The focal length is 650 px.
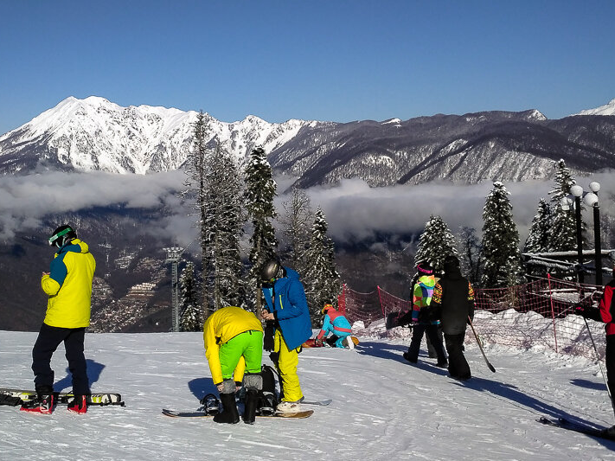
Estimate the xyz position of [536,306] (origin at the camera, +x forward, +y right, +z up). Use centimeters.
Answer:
(2047, 726, -241)

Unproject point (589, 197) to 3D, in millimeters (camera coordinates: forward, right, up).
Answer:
(19627, 8620, 1002)

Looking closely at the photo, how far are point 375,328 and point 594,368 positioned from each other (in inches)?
344

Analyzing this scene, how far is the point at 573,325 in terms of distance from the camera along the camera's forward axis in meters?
15.4

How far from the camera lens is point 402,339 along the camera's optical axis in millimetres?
18129

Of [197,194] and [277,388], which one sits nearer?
[277,388]

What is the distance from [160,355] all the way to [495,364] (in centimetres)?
705

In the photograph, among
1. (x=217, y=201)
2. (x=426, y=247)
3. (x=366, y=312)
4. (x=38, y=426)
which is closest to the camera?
(x=38, y=426)

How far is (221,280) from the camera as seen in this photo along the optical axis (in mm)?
39262

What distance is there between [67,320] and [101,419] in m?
1.18

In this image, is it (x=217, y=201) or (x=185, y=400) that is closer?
(x=185, y=400)

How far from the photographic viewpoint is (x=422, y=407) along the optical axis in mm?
9281

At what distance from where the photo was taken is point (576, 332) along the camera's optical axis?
49.2 ft

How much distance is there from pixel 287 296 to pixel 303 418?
1.51 metres

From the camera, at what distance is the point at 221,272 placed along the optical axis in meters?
39.1

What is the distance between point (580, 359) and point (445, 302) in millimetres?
4065

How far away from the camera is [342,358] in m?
13.9

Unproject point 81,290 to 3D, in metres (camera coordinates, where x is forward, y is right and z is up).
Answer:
(7.41, -2.55, -0.67)

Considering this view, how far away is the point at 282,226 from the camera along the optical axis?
49287mm

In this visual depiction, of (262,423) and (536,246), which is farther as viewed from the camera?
(536,246)

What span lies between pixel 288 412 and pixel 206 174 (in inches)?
1237

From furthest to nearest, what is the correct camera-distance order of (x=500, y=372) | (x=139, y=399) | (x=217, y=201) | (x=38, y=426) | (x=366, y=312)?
(x=217, y=201)
(x=366, y=312)
(x=500, y=372)
(x=139, y=399)
(x=38, y=426)

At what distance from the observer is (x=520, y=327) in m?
17.0
